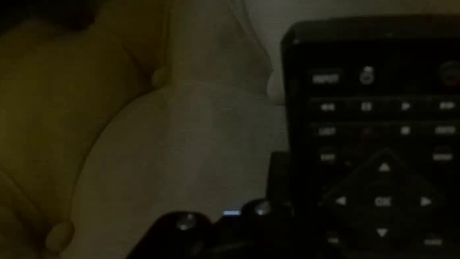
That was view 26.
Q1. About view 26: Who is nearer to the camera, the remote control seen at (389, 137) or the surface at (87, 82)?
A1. remote control seen at (389, 137)

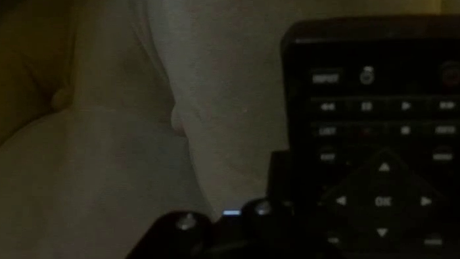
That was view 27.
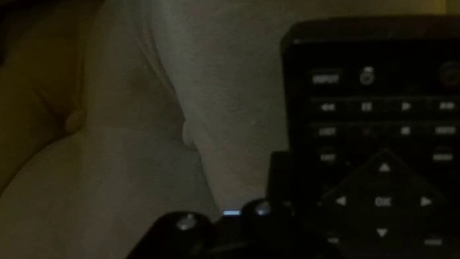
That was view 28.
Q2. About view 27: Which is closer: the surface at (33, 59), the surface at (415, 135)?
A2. surface at (415, 135)

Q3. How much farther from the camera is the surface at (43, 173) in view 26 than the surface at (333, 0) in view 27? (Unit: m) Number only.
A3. 0.188

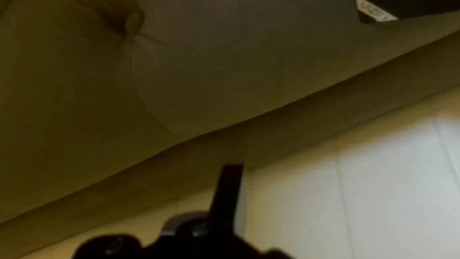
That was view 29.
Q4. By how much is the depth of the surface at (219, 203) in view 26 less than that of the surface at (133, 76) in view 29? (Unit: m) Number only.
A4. 0.097

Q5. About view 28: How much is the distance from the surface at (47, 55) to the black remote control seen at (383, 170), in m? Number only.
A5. 0.304

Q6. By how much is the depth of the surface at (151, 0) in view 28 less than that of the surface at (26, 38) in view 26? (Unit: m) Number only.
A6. 0.141

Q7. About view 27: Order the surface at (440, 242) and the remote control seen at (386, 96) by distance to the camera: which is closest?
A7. remote control seen at (386, 96)

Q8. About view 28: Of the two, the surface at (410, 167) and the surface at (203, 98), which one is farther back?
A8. surface at (203, 98)

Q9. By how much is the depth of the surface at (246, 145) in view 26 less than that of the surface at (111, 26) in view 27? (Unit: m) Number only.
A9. 0.054

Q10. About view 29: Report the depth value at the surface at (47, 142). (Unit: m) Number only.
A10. 0.384

